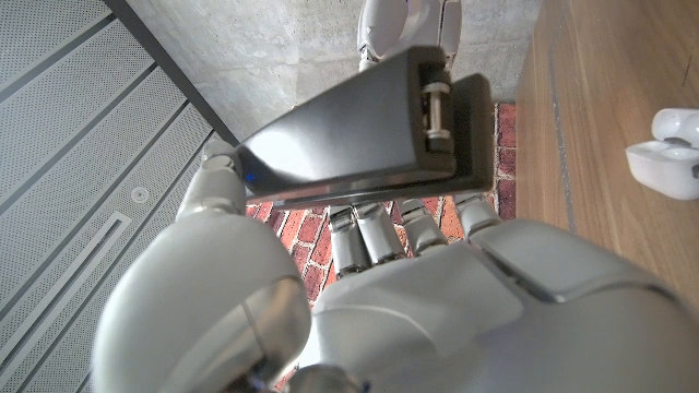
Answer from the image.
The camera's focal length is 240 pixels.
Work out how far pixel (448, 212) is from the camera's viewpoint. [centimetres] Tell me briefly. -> Along the camera's viewing axis, pixel (448, 212) is 66.8 centimetres out.
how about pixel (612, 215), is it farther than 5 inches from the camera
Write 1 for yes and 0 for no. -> 1
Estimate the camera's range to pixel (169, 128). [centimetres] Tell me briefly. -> The z-distance from the camera to pixel (169, 128) is 125.4 centimetres.
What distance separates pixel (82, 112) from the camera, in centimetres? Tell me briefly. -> Along the camera's viewing axis, pixel (82, 112) is 97.7 centimetres out.
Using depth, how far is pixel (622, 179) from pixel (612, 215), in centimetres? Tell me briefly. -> A straight line from pixel (622, 179) to pixel (612, 215) would be 3.4 centimetres long.
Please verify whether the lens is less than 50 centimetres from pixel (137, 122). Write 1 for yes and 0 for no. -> 0
